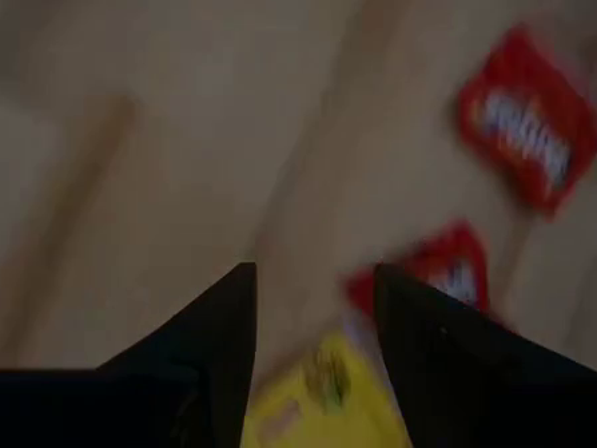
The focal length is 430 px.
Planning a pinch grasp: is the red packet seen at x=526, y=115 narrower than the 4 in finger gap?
yes

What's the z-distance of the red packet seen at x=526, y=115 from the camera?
8.9 in

